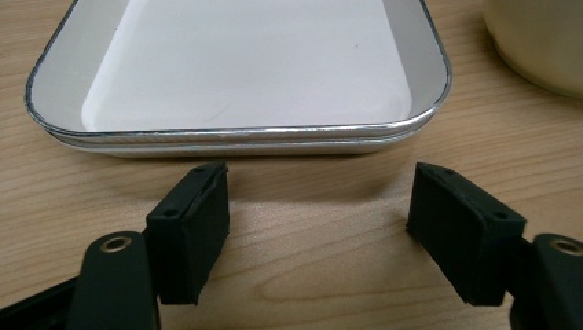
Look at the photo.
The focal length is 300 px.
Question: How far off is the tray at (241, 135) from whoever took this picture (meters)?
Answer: Roughly 0.091 m.

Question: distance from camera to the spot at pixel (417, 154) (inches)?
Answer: About 4.7 in.

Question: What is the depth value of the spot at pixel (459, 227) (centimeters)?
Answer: Approximately 6.9 cm.

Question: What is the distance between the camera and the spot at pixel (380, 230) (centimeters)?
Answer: The depth is 10.4 cm.

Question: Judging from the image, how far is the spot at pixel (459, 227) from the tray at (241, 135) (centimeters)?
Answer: Around 6.4 cm, point to point.

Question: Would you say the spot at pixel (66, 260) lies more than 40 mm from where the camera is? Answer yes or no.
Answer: Yes.

